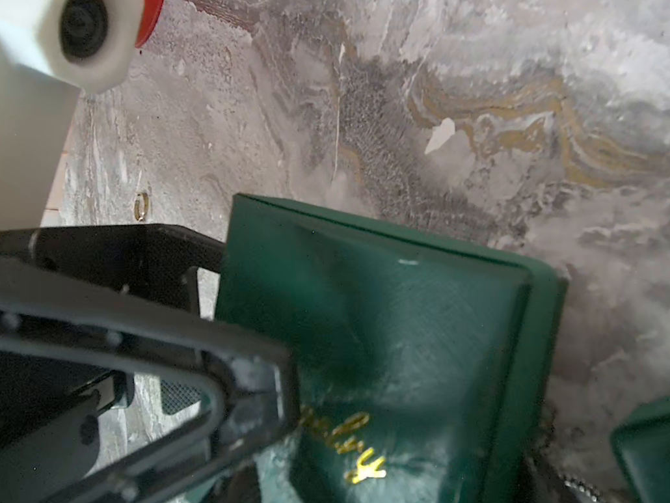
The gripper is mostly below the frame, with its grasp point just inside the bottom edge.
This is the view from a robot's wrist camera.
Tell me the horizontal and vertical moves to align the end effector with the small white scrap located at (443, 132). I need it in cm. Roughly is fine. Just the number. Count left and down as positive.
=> [-2, -5]
